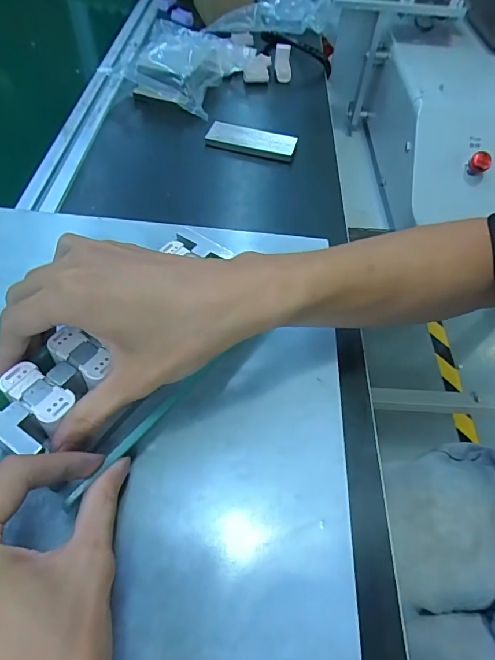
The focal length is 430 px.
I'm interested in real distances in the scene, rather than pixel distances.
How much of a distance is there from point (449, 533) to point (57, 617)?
1.069 ft

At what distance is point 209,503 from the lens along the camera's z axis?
25.2cm

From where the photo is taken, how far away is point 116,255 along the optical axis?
22.2 cm

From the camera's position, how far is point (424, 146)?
53.6 cm

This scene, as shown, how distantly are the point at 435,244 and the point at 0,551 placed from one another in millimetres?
302

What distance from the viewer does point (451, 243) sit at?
307 mm

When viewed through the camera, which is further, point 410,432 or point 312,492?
point 410,432

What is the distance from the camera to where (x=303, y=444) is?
27.9 cm

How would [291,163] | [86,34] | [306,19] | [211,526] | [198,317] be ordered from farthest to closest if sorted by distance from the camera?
[86,34] > [306,19] > [291,163] > [211,526] > [198,317]

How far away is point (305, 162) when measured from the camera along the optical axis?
538 millimetres

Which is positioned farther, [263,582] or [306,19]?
[306,19]

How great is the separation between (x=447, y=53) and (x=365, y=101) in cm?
14.4

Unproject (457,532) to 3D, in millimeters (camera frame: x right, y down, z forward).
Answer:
(179, 173, 369)

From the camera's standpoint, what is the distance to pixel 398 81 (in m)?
0.645

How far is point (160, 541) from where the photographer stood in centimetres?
23.8

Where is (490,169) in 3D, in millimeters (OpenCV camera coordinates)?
(294, -195, 523)

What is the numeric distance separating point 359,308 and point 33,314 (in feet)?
0.609

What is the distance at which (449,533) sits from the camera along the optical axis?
1.206 ft

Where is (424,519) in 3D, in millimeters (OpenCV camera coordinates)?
(150, 161, 369)

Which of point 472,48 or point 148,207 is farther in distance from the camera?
point 472,48

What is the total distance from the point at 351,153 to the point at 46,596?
2.517 feet

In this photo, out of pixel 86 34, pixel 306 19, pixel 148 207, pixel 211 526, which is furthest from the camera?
pixel 86 34

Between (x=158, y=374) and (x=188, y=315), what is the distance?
35mm
